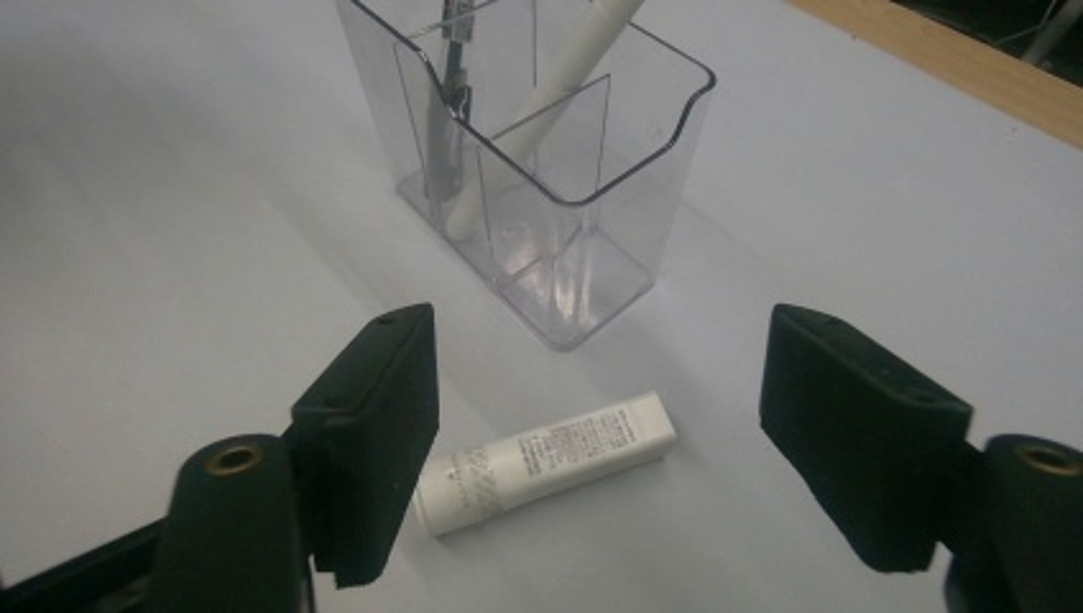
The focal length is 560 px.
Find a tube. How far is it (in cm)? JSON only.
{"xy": [547, 461], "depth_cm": 18.0}
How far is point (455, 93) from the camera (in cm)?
21.2
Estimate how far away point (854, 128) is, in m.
0.301
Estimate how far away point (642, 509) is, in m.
0.193
